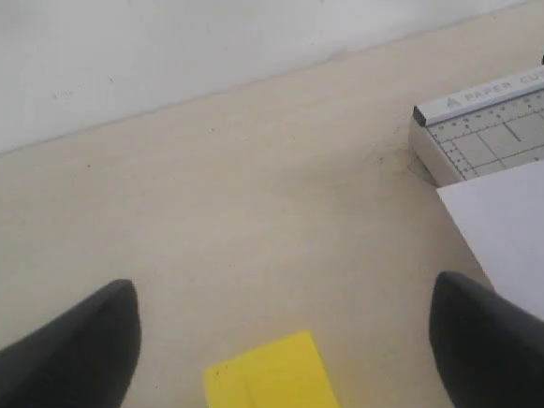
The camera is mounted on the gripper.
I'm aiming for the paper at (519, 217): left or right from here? From what I can see, right.
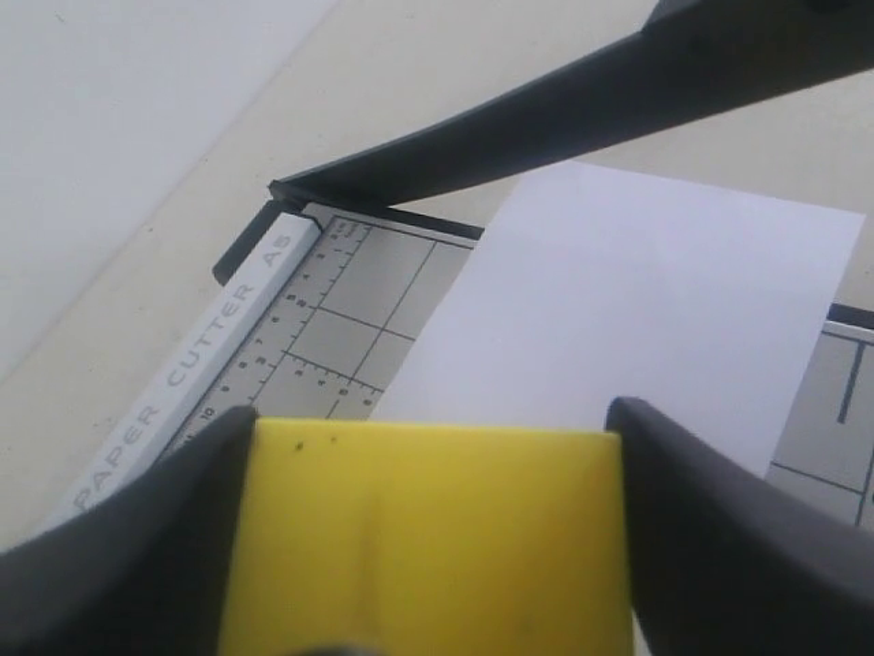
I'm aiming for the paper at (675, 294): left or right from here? From what I can see, right.
